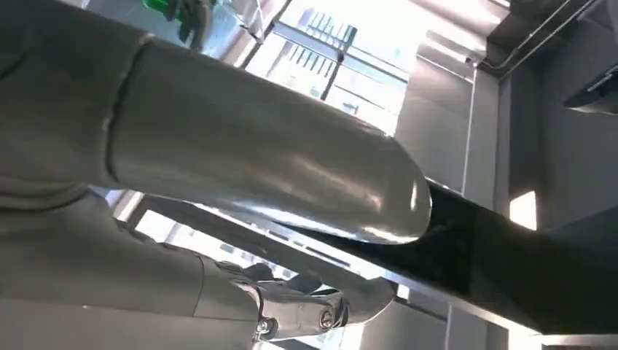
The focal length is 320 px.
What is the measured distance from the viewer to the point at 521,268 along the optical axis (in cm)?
43.6

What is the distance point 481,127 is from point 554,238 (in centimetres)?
391.9

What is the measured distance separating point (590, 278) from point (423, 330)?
2492 millimetres

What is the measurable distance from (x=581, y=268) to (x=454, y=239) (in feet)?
0.510

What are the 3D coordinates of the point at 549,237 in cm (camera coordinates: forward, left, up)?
(45.8, -35.2, -8.8)

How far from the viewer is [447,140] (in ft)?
12.472

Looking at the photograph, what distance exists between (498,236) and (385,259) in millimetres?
183

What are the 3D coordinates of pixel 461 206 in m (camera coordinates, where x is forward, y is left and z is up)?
(0.457, -0.220, -0.043)

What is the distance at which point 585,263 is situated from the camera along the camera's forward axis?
397 mm

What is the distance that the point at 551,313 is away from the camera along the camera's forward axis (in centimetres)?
40.9

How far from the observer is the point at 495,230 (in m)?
0.453

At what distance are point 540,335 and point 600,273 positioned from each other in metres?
0.110

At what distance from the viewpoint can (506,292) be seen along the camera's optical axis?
16.44 inches

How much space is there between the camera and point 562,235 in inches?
17.36

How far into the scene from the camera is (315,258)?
285.5 centimetres

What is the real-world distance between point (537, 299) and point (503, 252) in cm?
7.2

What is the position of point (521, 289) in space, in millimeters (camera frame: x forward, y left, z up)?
(424, -287, -153)

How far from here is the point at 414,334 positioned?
8.226ft
